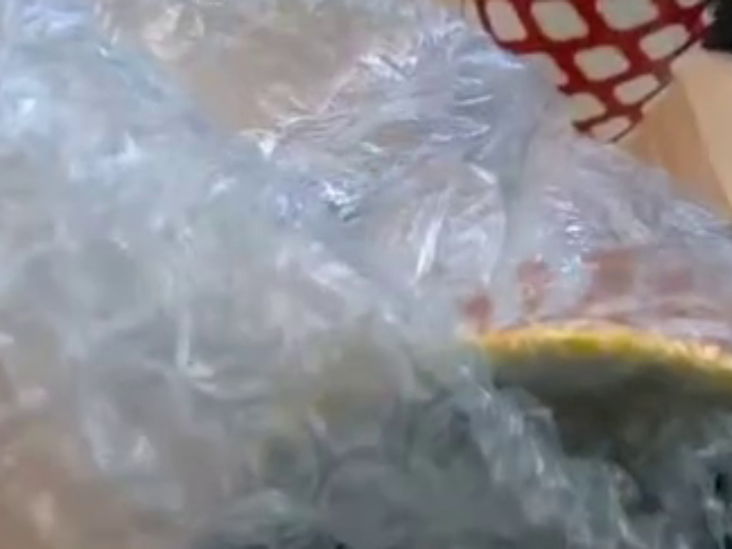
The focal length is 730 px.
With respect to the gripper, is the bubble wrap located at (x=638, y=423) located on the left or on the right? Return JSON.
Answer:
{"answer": "right"}
